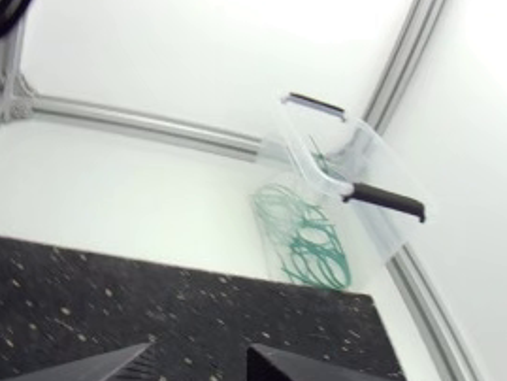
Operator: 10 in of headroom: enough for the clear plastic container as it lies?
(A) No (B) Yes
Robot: (B) Yes
